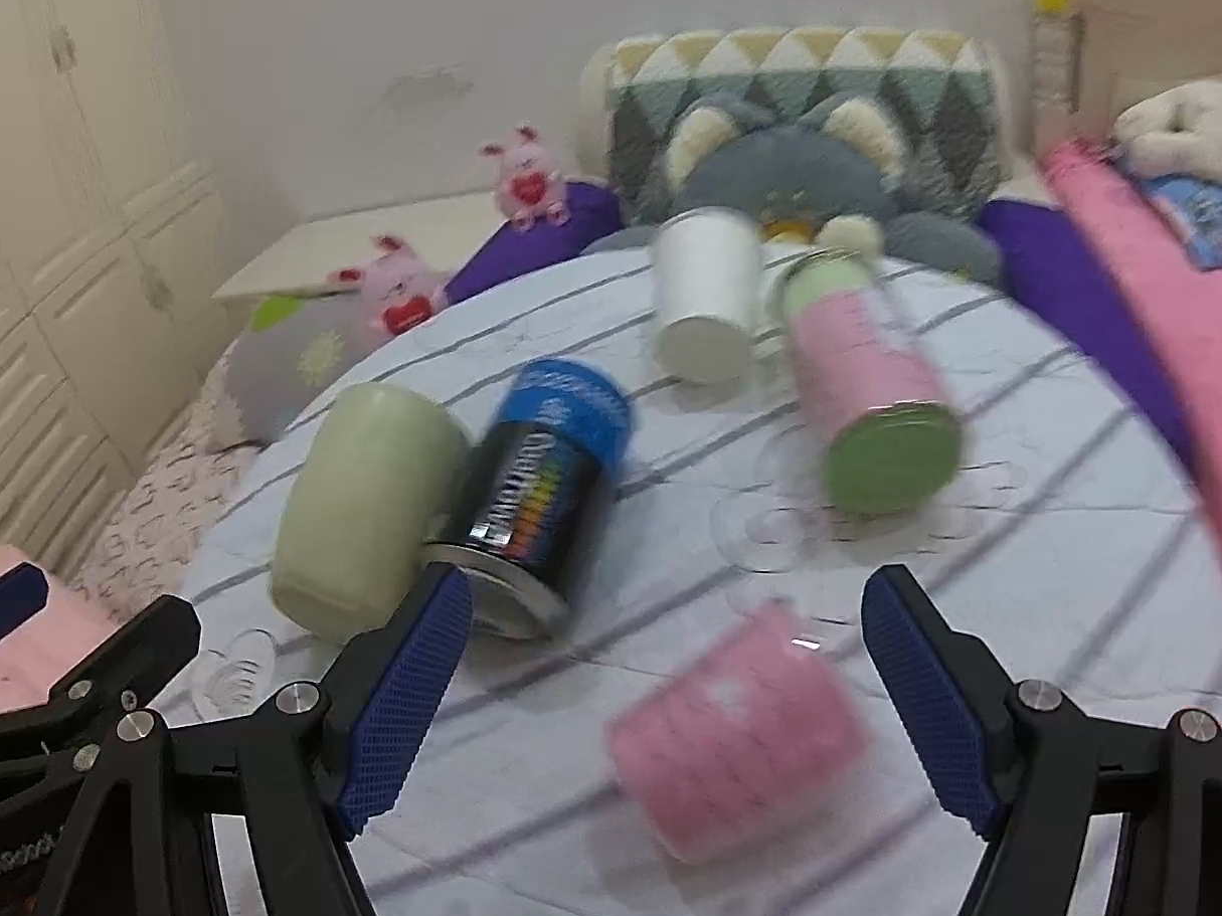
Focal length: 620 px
Of the two, the striped white cloth and the white paper cup seen at (705, 251), the farther is the white paper cup.
Of the two, the blue can and the pink cup seen at (750, 737), the farther is the blue can.
The width of the white paper cup seen at (705, 251) is 56 mm.
The blue can seen at (537, 488) and the pink cup seen at (750, 737) are 121 mm apart.
The physical width of the blue can comes out to 58 mm.
The segment joining the white paper cup seen at (705, 251) and the striped white cloth seen at (526, 901) has a length of 320 mm.
